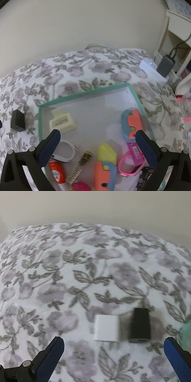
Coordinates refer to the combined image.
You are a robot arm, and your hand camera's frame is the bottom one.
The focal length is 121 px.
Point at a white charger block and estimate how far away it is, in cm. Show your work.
Pixel: (106, 328)
Opposite edges: (93, 327), (119, 328)
Size in pixels = sqrt((119 - 93)**2 + (328 - 327)**2) = 26 px
Actual size ~ 4.0 cm
Depth = focal length * actual size / size in pixels = 121 * 4.0 / 26 = 18.6 cm
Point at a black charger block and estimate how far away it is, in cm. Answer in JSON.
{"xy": [139, 325], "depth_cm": 17.0}
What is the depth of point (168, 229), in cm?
29.9
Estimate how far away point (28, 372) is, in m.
0.05
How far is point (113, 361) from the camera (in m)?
0.18
